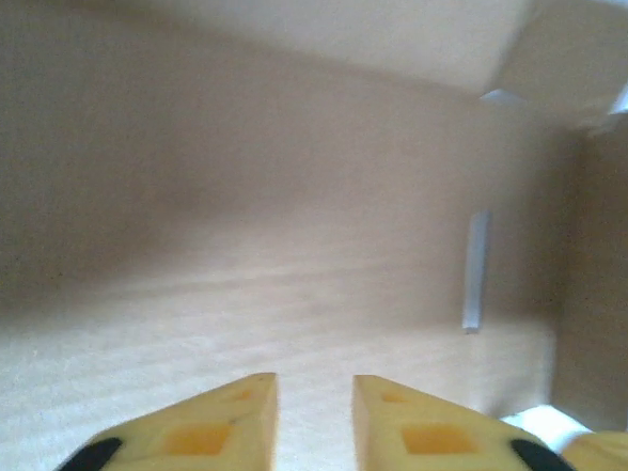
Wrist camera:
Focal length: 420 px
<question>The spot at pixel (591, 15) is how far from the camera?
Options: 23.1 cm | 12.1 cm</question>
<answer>23.1 cm</answer>
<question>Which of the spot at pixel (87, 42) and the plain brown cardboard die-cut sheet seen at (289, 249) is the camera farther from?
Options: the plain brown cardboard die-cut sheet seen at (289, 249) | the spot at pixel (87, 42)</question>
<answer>the plain brown cardboard die-cut sheet seen at (289, 249)</answer>
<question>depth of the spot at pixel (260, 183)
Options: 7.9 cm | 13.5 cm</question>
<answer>13.5 cm</answer>
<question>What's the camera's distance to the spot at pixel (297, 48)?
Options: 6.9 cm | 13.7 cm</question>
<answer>13.7 cm</answer>
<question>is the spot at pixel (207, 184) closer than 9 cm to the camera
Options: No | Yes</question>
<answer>No</answer>
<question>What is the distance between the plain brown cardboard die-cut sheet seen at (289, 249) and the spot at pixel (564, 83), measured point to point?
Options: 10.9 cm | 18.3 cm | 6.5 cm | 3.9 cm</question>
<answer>18.3 cm</answer>
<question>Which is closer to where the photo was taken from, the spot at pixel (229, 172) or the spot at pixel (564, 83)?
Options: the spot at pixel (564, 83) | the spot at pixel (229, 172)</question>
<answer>the spot at pixel (229, 172)</answer>
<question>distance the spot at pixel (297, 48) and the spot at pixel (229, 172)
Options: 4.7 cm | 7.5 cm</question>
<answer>4.7 cm</answer>
